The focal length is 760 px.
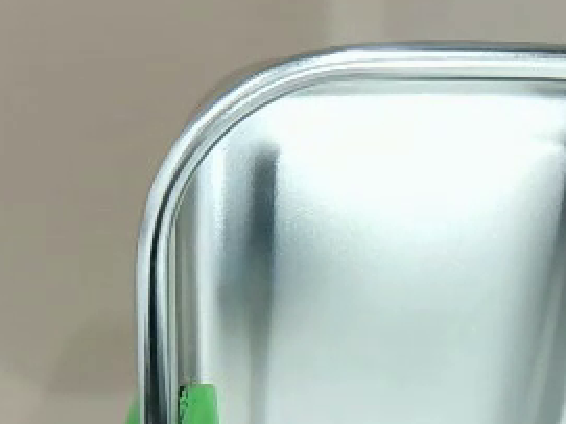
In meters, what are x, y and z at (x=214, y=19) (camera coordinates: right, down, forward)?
(-0.026, -0.074, 0.286)

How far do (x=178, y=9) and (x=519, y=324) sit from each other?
16.8cm

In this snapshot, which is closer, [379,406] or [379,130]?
[379,130]

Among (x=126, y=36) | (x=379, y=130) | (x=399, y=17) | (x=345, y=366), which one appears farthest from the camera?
(x=399, y=17)

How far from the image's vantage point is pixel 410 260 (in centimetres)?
21.0

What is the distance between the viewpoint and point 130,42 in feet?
0.92

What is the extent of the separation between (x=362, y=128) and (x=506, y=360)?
0.302 feet

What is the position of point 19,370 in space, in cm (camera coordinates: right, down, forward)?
(-11.5, 7.0, 31.5)

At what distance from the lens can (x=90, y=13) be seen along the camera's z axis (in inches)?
10.69

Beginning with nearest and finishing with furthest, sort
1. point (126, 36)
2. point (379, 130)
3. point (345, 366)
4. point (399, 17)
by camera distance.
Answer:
point (379, 130) < point (345, 366) < point (126, 36) < point (399, 17)

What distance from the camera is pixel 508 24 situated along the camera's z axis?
32.1 centimetres

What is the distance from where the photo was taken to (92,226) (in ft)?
0.99

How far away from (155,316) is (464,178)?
0.11 m

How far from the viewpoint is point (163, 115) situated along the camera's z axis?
0.963ft

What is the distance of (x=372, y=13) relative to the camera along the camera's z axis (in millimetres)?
303

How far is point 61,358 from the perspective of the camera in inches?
12.55

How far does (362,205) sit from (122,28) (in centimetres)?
13.1

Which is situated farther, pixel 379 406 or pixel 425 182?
pixel 379 406

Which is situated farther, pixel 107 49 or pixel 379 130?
pixel 107 49

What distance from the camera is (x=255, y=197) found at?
0.19 meters

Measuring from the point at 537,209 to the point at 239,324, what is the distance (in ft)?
0.30

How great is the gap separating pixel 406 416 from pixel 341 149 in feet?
0.29

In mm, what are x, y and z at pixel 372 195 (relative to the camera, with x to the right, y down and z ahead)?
(24, -4, 201)
